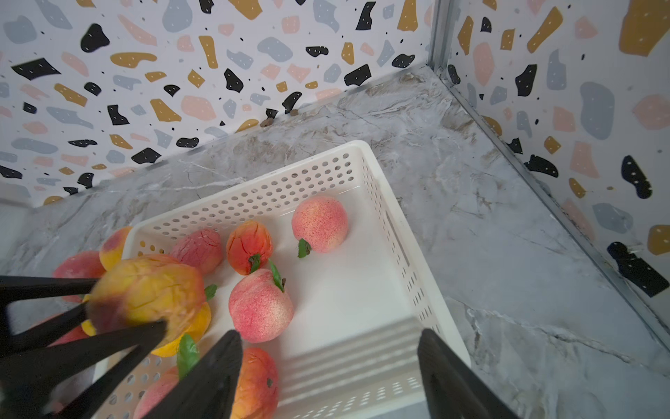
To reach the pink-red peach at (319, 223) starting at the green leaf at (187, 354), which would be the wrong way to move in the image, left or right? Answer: Left
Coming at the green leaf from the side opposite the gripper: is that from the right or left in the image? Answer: Left
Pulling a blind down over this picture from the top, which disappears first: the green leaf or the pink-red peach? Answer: The pink-red peach
